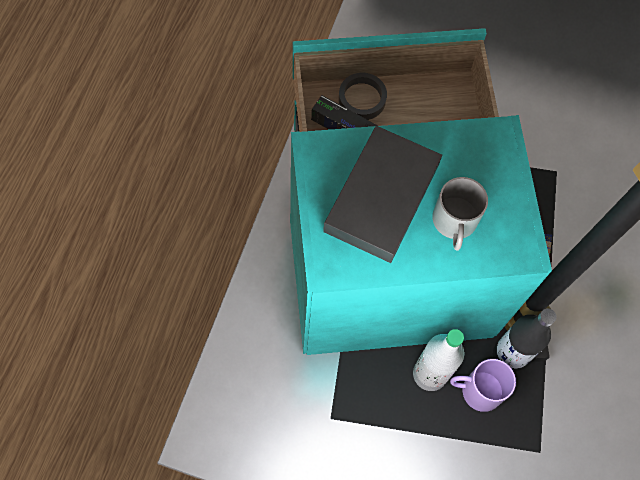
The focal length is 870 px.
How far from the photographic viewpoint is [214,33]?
3056 mm

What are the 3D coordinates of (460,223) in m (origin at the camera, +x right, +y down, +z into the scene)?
(0.237, -0.028, 1.467)

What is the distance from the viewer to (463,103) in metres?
1.79

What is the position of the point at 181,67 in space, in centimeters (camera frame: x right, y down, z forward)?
(-47.8, -59.5, 300.0)

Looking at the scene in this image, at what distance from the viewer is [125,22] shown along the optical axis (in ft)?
10.04

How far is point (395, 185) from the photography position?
1.52m

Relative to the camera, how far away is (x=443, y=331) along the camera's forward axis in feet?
5.97

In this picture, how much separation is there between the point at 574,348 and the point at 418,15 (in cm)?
92.3

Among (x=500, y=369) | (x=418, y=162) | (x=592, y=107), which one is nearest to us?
(x=418, y=162)

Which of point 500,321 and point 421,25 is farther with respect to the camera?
point 421,25

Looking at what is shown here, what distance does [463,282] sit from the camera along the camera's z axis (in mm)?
1516

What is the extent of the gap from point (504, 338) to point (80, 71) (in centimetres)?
185.6

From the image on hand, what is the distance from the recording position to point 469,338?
1900mm

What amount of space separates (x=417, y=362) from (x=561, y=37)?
3.146 ft

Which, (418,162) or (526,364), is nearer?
(418,162)

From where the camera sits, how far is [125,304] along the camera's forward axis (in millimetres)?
2682

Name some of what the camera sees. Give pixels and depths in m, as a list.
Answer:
- mug (460, 205): 1.552 m

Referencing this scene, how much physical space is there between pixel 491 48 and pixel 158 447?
145.1 centimetres
